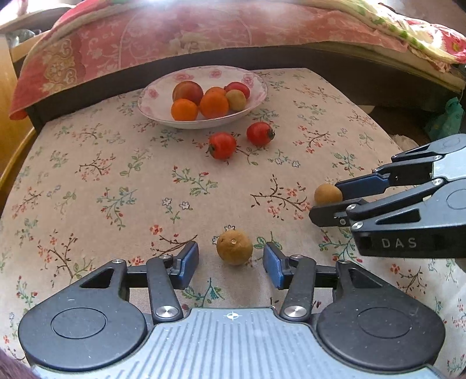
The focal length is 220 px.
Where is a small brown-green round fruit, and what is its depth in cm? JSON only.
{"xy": [233, 244], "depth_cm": 14.0}
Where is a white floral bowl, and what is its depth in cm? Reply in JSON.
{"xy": [154, 101], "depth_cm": 28.2}
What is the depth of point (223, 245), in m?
0.142
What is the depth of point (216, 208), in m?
0.192
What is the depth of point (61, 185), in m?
0.207
